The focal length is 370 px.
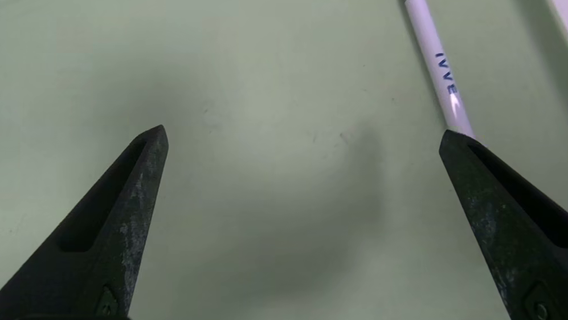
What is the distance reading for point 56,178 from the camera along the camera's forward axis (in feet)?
0.615

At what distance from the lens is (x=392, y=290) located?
0.171 metres

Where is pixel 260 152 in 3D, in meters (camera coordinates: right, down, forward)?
(-0.012, -0.004, 0.182)

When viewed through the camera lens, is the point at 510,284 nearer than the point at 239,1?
Yes

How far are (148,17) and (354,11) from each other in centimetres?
10.8

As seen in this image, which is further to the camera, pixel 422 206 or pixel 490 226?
pixel 422 206

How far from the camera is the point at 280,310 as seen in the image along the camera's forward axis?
174 mm

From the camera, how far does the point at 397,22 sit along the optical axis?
0.184m

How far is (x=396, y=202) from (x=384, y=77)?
6.1 centimetres

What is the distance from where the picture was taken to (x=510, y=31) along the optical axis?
180 mm

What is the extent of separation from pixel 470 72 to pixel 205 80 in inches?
5.17

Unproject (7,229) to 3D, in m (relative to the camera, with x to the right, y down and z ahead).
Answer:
(-0.144, 0.036, 0.187)

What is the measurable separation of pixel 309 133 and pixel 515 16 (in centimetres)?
11.7

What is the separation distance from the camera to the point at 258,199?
7.07 inches

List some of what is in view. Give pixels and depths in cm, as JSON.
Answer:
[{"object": "green tray", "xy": [252, 29], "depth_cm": 18.9}]

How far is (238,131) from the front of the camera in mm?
184

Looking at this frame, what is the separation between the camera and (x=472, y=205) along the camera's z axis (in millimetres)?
105

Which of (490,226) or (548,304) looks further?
(490,226)
